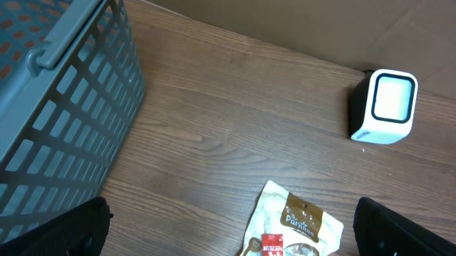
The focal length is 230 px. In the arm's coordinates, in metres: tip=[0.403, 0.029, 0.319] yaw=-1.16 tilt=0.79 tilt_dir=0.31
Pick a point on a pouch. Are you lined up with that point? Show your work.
Pouch: at (296, 224)
Going straight down, the gripper lands at: (208, 208)
Gap right in the picture: about 0.143 m
Gap up in the picture: about -0.024 m
Picture right, in the arm's axes = (cos(yaw), sin(yaw)) = (cos(-1.16), sin(-1.16)) = (0.399, -0.917)
Picture up, in the arm's axes = (-sin(yaw), cos(yaw)) = (0.917, 0.399)
Move = gap right * picture right + gap up * picture up = 0.143 * (0.399, -0.917) + (-0.024) * (0.917, 0.399) = (0.035, -0.141) m
Goal = tip + move = (0.403, 0.029) + (0.035, -0.141) = (0.438, -0.112) m
Length of the move = sqrt(0.035^2 + (-0.141)^2) = 0.145 m
Lined up (within 0.02 m)? 0.145 >= 0.02, so no
